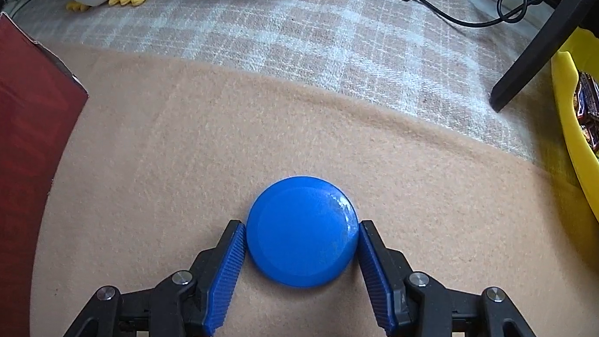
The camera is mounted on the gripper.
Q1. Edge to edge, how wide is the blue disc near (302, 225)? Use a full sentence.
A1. The blue disc near (302, 225) has a width of 4.7 cm.

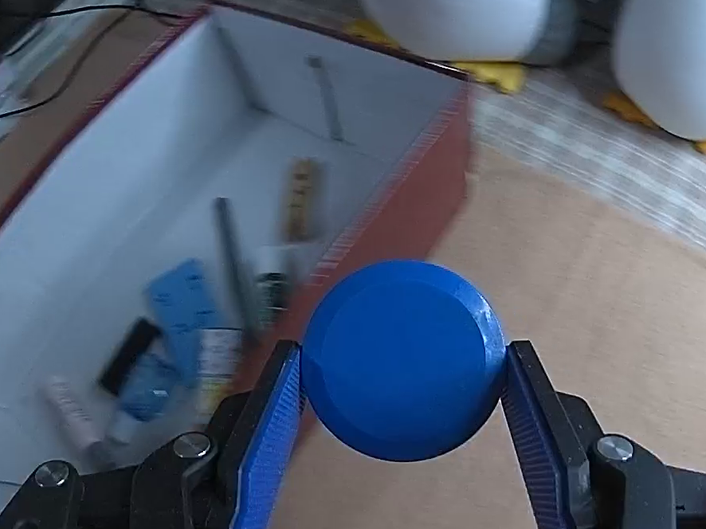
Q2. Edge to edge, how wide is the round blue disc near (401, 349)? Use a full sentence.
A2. The round blue disc near (401, 349) has a width of 4.7 cm.

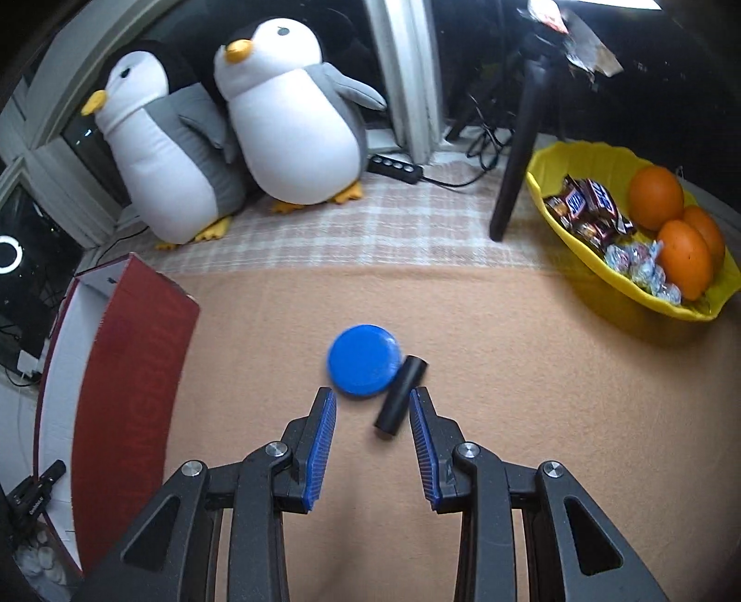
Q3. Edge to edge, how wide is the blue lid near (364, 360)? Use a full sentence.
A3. The blue lid near (364, 360) has a width of 4.8 cm.

